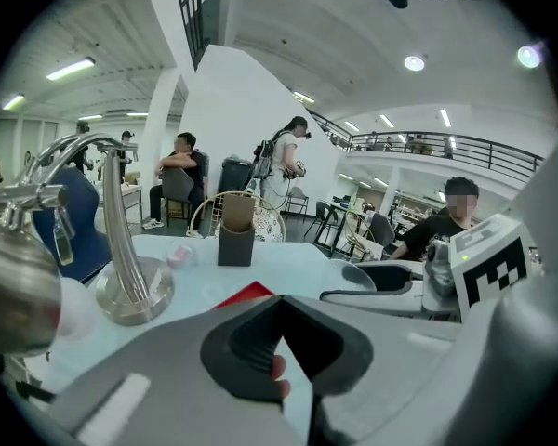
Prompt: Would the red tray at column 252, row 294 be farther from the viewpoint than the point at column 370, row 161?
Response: No

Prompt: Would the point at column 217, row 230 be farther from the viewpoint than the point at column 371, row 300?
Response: Yes

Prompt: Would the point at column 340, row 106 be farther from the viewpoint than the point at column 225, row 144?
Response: Yes

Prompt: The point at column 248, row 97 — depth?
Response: Around 2.27 m

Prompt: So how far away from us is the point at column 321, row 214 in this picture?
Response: Around 2.27 m

